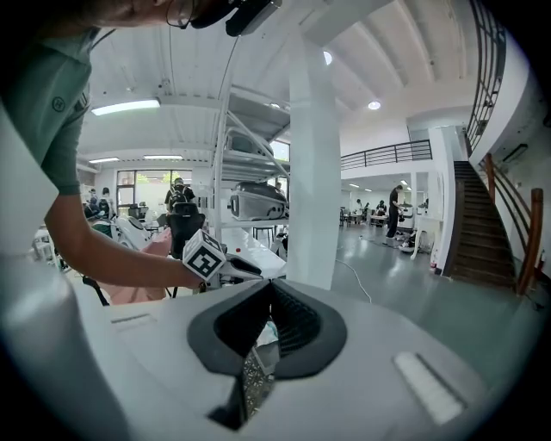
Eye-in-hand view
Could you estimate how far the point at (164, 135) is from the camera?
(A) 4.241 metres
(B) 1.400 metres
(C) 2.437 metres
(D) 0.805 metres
C
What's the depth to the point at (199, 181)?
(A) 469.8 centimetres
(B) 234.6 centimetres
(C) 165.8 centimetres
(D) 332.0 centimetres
A
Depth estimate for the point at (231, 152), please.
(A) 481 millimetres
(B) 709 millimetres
B
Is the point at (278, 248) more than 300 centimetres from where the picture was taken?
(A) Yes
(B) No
B
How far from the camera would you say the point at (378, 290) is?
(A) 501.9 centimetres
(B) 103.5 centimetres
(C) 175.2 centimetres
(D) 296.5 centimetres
B
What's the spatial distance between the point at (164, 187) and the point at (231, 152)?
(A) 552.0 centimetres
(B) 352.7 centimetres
A
